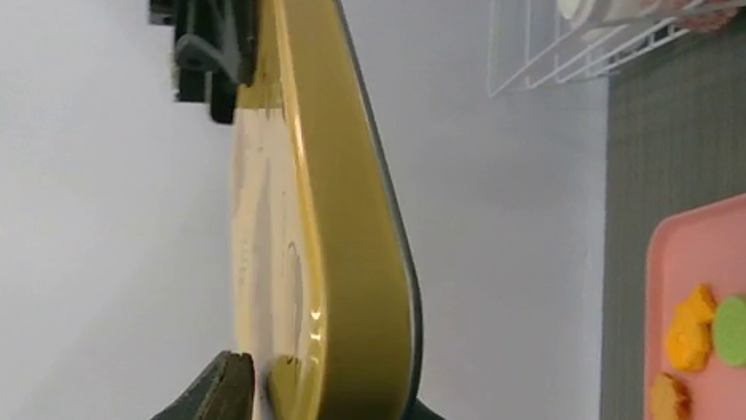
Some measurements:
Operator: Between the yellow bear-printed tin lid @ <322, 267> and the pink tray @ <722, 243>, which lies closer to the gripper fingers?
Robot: closer: the yellow bear-printed tin lid
